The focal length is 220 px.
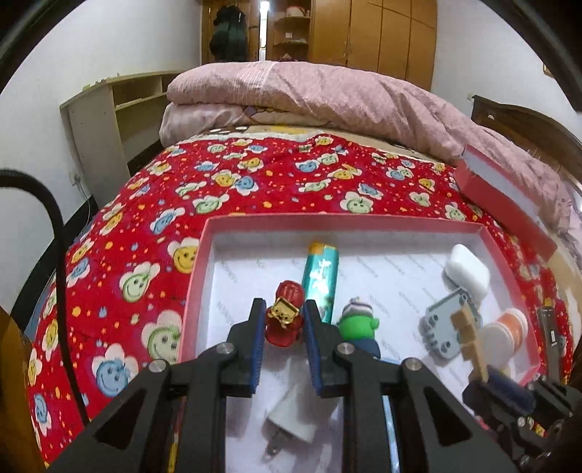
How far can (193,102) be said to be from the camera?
0.523 metres

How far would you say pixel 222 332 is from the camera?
12.9 cm

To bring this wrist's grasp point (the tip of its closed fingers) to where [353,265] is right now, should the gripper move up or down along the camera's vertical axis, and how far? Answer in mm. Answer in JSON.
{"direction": "up", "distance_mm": 22}

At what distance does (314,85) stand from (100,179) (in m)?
1.210

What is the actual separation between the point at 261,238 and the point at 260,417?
0.121 m

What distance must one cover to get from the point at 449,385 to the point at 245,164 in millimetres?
343

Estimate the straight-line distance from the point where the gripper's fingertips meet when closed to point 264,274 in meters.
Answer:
0.035

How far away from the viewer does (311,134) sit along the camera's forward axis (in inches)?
16.17

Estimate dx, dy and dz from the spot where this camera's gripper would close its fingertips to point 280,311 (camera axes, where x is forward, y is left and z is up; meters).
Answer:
(-0.017, 0.001, 0.002)

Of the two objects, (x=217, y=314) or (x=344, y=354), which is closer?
(x=344, y=354)

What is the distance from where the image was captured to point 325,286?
143 millimetres

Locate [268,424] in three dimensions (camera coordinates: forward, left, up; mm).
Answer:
(95, 7, -97)

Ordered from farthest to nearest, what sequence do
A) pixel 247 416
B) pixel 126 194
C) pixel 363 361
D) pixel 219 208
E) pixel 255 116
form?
pixel 255 116, pixel 126 194, pixel 219 208, pixel 247 416, pixel 363 361

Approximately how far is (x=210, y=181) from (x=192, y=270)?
7.15 inches

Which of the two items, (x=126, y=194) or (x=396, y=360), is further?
(x=126, y=194)

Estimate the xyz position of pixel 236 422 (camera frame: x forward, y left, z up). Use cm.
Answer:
(9.4, 2.5, -9.7)

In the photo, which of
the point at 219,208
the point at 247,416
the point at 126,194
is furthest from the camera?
the point at 126,194

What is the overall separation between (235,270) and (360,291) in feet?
0.303

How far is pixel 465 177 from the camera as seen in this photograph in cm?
28.9

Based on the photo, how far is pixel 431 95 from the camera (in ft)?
1.674

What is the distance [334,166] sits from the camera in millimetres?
313

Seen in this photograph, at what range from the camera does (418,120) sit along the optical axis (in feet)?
1.583

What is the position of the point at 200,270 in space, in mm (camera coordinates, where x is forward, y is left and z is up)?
(131, 50, -14)

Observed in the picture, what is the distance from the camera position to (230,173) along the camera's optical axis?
11.16 inches

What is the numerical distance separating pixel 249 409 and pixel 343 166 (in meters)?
0.331

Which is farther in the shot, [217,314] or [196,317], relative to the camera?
[217,314]

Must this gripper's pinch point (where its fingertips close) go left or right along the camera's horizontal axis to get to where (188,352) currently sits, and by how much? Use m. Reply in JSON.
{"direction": "left", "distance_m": 0.047}
